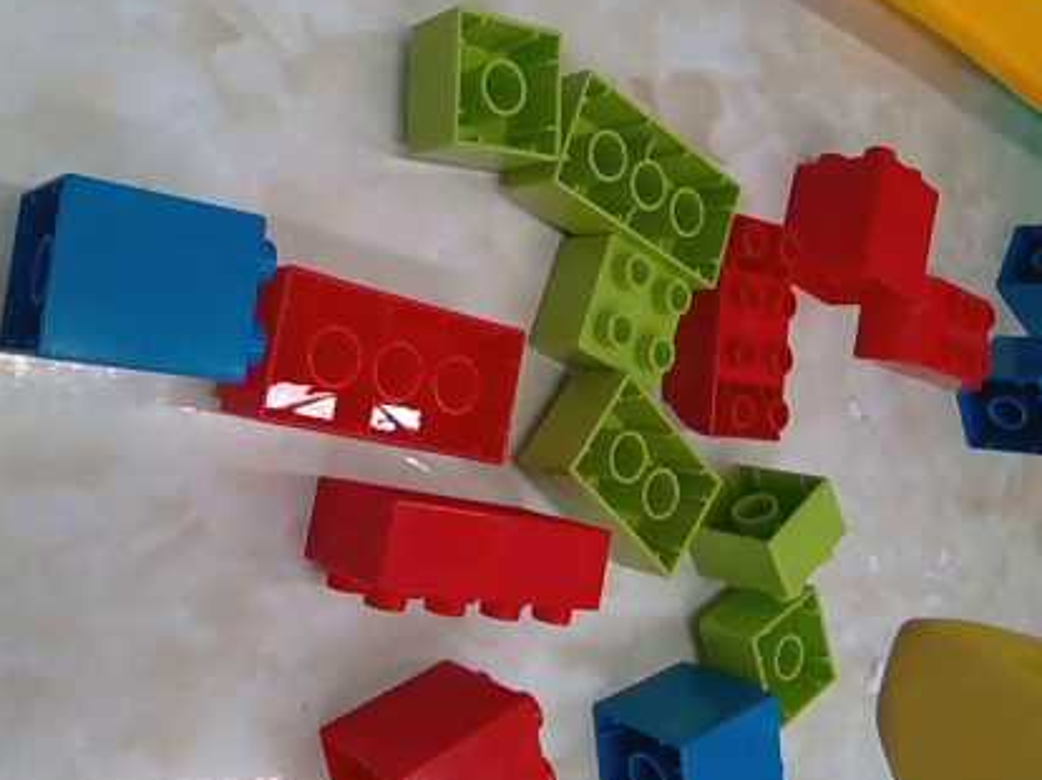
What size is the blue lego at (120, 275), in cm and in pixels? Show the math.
Actual span ≈ 4.7 cm
Opposite edges: (13, 259), (257, 296)
Span in the image = √((257 - 13)² + (296 - 259)²) = 247 px
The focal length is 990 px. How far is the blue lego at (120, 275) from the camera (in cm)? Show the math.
Depth = focal length × actual span / span in the image = 990 × 4.7 / 247 = 18.8 cm
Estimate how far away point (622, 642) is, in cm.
27.9
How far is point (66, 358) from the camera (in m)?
0.166
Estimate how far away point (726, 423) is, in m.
0.278
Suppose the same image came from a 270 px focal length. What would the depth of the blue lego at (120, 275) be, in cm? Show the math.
Depth = focal length × actual span / span in the image = 270 × 4.7 / 247 = 5.1 cm
